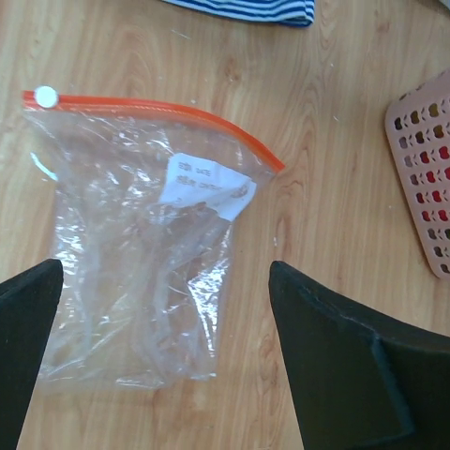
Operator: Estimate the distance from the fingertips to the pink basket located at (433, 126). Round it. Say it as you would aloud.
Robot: thirty-seven centimetres
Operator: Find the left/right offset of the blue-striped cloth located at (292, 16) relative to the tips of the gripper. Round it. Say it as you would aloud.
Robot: thirteen centimetres right
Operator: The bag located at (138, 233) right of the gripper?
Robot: no
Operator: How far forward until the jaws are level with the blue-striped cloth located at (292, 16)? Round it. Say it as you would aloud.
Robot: thirty-four centimetres
